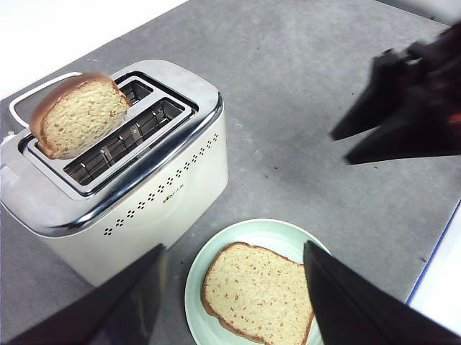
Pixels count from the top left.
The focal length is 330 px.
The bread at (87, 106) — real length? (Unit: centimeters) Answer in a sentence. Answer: Taking its longest dimension, the bread at (87, 106) measures about 10.0 centimeters.
